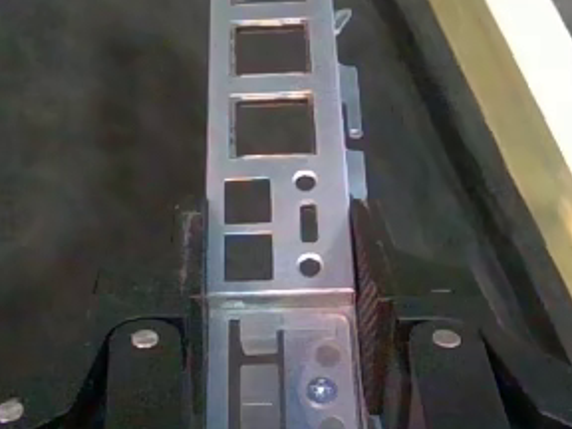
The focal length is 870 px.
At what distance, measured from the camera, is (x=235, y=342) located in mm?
150

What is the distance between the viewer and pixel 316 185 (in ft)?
0.540

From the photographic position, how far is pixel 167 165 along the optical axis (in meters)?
0.241

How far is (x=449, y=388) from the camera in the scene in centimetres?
11.2

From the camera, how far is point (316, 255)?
6.18 inches

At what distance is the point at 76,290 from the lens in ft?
0.685

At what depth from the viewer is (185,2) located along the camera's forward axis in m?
0.268

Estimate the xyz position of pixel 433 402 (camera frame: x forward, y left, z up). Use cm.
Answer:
(10.9, -1.8, -2.3)

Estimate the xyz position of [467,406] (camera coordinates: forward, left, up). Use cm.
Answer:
(10.8, -2.2, -2.4)

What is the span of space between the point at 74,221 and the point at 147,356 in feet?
0.348

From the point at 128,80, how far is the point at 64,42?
0.067 feet

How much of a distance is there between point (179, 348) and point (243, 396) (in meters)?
0.029

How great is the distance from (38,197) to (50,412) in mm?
114

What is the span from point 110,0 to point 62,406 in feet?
0.550

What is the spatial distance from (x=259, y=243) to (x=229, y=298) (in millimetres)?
13

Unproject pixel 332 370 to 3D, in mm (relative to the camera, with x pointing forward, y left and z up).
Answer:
(147, -8, -27)

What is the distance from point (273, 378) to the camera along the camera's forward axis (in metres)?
0.147

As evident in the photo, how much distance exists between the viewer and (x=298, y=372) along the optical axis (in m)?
0.147
